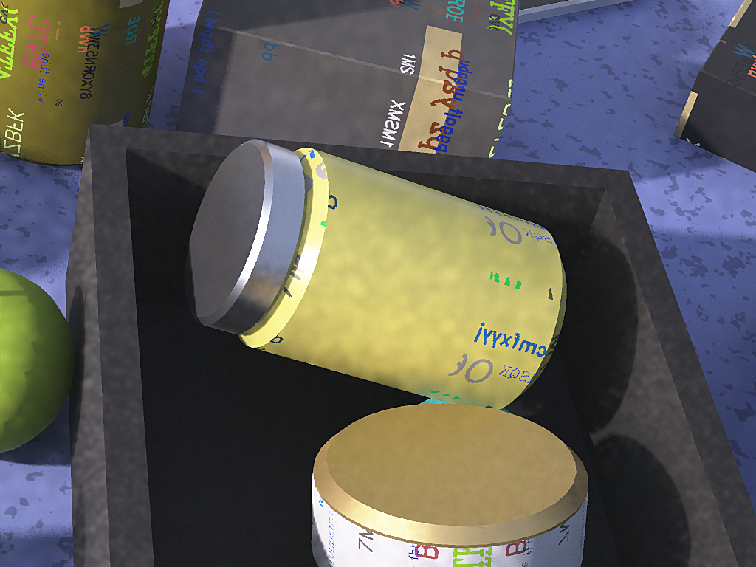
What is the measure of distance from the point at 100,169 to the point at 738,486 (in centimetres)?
23.5

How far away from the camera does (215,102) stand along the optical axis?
2.500ft

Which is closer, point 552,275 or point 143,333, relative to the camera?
point 552,275

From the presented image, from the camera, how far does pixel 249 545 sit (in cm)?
62.3

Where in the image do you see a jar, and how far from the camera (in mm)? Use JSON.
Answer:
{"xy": [374, 276], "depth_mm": 595}

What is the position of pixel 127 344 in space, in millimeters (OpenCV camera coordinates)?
(-77, 19, 577)

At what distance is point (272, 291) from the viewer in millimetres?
588

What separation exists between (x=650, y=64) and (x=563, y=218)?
0.744 feet

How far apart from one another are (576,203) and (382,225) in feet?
0.393

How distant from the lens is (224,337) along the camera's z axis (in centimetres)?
69.4

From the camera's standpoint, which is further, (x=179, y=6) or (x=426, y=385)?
(x=179, y=6)

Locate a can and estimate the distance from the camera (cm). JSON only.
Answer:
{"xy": [447, 492], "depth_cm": 56.4}

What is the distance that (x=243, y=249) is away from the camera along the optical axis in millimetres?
589

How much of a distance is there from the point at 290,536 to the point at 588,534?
0.352 feet

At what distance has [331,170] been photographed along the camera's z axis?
1.972 feet

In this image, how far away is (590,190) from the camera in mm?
691

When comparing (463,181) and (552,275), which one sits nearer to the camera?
(552,275)

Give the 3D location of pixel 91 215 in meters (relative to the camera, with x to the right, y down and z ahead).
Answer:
(-0.094, -0.023, 0.623)

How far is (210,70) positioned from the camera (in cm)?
75.2
